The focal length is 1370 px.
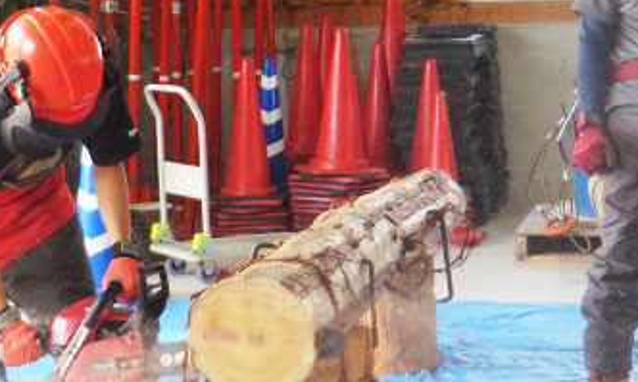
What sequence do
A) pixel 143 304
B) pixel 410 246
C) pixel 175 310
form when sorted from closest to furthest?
1. pixel 143 304
2. pixel 410 246
3. pixel 175 310

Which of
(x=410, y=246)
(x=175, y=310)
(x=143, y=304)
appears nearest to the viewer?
(x=143, y=304)

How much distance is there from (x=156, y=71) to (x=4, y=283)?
4.86 meters

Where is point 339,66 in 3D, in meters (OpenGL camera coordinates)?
(0.13, 0.80, -8.82)

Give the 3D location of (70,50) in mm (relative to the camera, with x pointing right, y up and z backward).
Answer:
(-634, 357, -3452)

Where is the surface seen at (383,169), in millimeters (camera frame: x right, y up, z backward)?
(409, 139, -8976)

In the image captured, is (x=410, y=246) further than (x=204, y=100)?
No

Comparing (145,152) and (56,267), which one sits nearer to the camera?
(56,267)

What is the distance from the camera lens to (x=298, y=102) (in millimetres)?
9513

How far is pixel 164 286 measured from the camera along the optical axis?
3519 mm

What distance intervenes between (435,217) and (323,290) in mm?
1847

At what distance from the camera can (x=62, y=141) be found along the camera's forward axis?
3549 millimetres

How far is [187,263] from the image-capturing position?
7.93m

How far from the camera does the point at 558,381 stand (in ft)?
18.3

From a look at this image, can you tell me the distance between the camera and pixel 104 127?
12.6 ft

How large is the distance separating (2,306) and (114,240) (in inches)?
16.3

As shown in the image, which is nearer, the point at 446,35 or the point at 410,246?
the point at 410,246

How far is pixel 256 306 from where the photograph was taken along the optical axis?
3688 millimetres

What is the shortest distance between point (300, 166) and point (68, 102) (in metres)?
5.77

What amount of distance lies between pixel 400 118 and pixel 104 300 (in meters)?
5.90

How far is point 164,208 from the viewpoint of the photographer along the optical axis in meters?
7.64

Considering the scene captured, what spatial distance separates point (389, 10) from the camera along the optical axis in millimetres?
9561

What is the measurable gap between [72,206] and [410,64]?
5222 mm
